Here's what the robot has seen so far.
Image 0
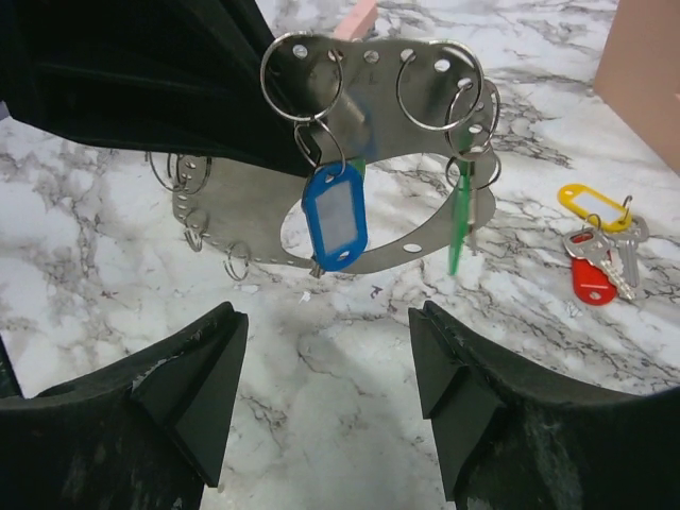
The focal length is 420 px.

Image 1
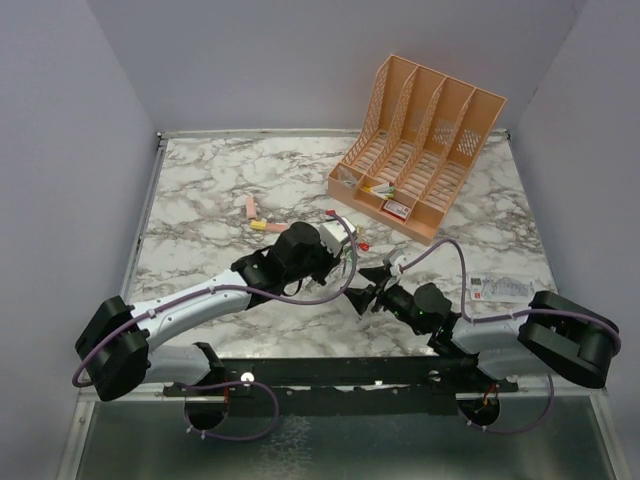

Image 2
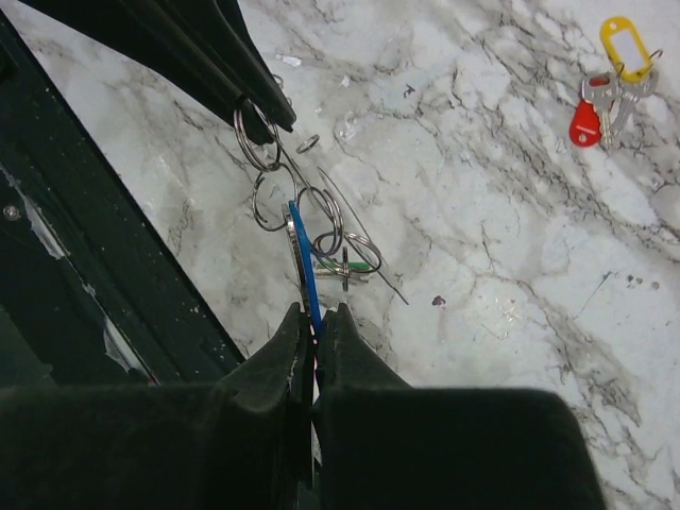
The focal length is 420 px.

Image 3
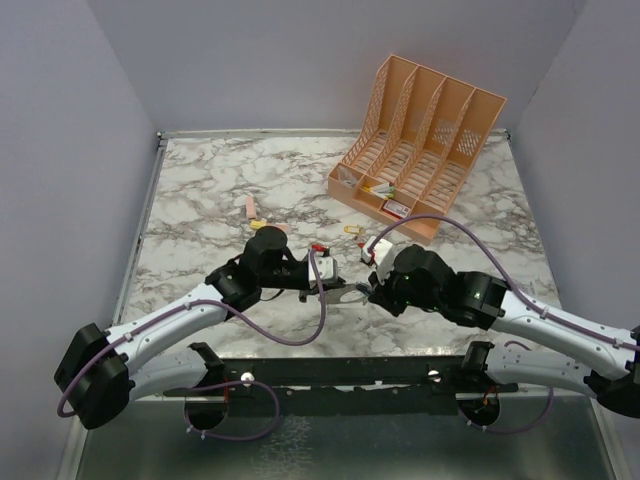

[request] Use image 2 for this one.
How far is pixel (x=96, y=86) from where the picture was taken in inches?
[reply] approximately 12.0 inches
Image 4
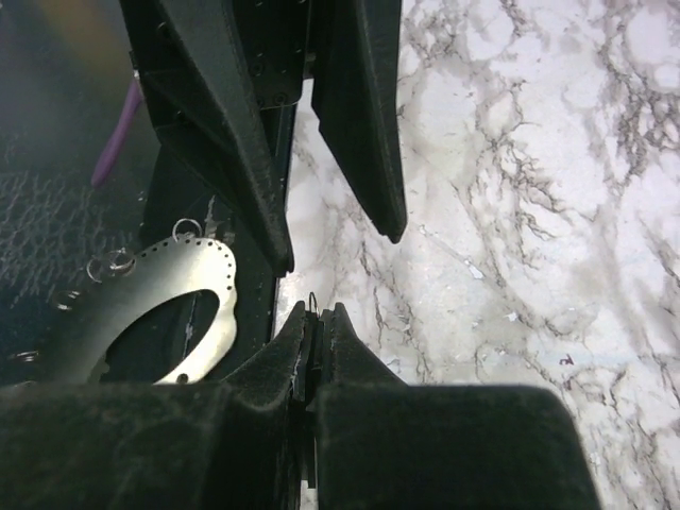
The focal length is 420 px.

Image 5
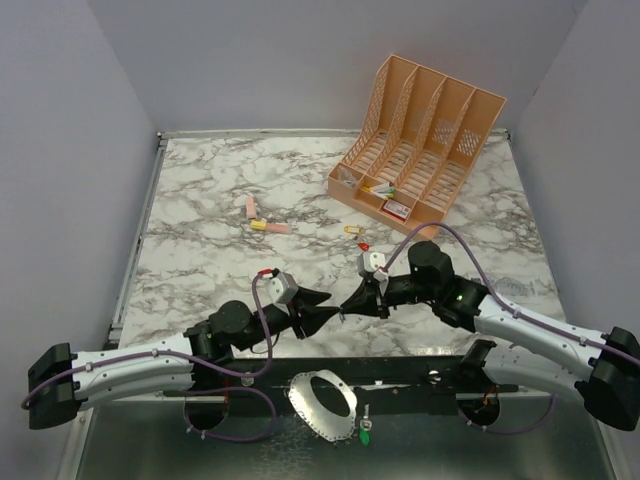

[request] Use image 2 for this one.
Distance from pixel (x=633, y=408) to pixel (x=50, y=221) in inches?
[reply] approximately 17.7 inches
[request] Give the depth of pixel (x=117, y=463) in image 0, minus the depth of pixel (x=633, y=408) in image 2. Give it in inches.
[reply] -9.1 inches
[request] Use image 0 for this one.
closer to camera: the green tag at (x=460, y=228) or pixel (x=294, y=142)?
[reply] pixel (x=294, y=142)
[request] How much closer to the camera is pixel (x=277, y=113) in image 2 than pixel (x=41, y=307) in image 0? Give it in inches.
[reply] 7.4 inches
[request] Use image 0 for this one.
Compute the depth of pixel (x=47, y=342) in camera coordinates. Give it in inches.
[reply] approximately 11.5 inches
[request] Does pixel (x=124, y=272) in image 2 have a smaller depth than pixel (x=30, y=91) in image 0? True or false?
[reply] false
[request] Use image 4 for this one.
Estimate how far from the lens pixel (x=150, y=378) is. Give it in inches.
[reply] approximately 12.0 inches
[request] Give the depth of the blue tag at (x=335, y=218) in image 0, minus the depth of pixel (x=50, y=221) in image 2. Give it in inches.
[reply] -6.6 inches
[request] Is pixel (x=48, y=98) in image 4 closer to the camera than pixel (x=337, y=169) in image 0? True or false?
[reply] false
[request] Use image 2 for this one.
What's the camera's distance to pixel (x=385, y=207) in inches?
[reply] approximately 11.8 inches
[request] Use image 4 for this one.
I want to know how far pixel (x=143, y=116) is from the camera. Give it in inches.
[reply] approximately 16.5 inches
